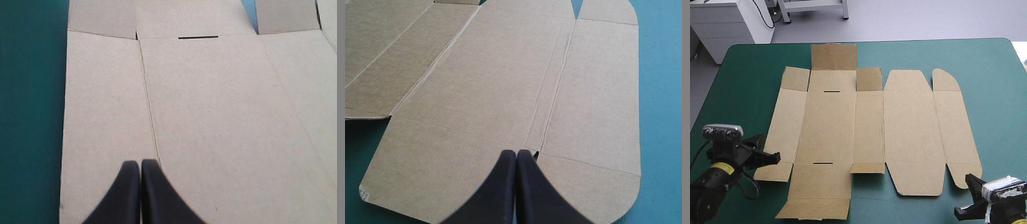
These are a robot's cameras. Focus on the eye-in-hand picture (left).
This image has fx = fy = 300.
> How far does the hand need to go straight ahead to be even with the box at x=208, y=106? Spell it out.
two hundred twenty-three millimetres
> Can you confirm the jaws are lined up with the box at x=208, y=106 to within 40 millimetres? (Y/N)
N
